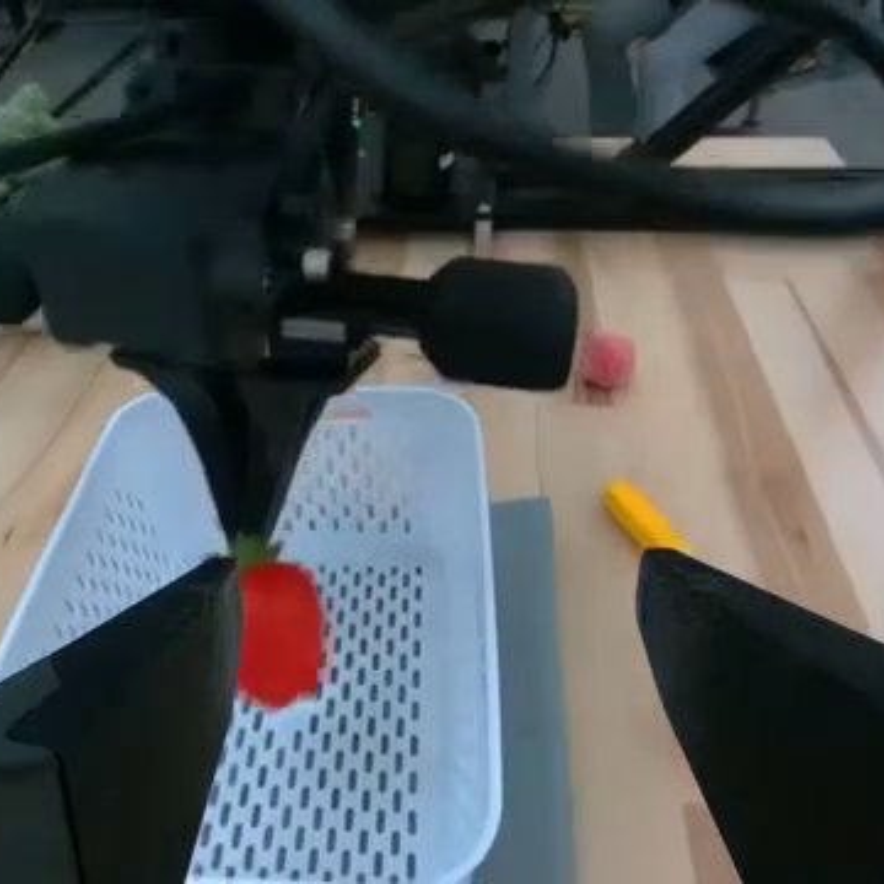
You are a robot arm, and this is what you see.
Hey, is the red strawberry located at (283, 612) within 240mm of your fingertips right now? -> yes
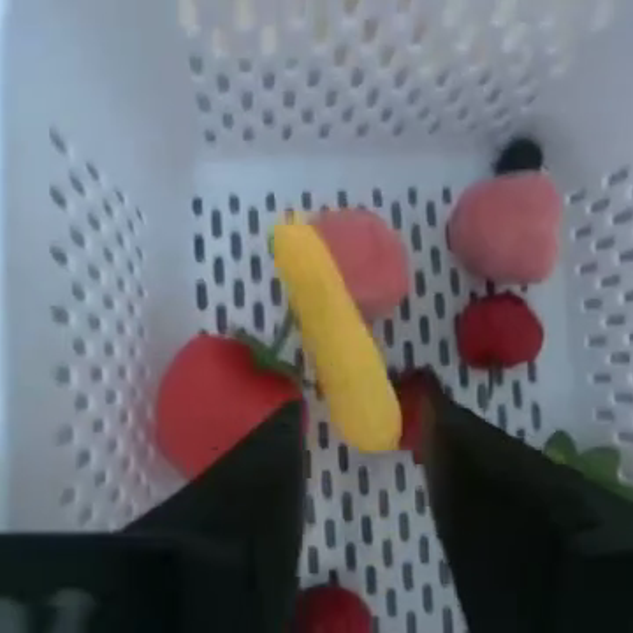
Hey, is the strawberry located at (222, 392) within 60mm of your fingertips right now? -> yes
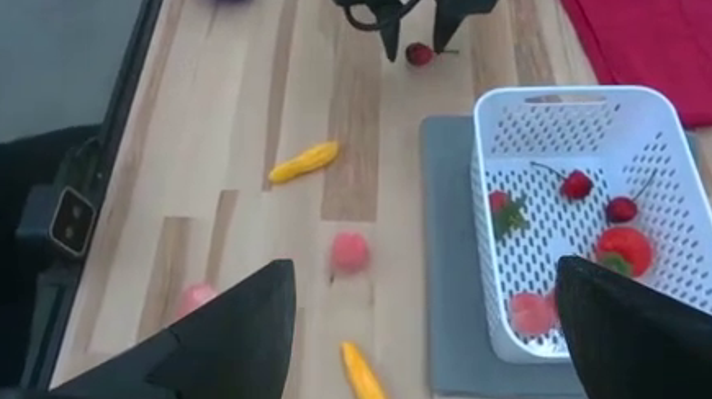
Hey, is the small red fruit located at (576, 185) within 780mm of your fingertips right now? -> yes
